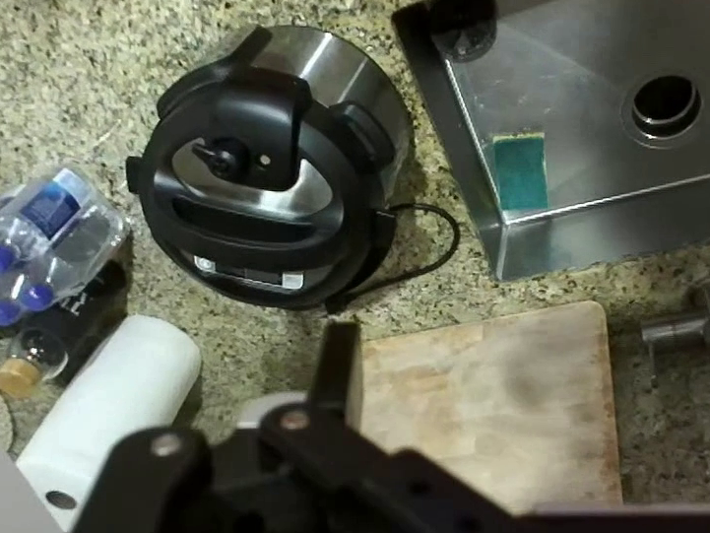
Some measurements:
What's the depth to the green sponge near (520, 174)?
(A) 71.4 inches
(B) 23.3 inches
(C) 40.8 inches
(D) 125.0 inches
(C)
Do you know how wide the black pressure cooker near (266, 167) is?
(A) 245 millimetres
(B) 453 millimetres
(A)
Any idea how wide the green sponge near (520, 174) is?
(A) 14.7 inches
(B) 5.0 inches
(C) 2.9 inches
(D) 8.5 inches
(C)
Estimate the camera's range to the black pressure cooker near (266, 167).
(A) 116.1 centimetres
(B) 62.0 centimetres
(B)
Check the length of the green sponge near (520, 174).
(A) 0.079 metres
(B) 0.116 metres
(B)
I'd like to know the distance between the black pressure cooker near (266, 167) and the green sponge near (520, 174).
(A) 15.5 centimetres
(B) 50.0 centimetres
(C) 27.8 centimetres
(B)
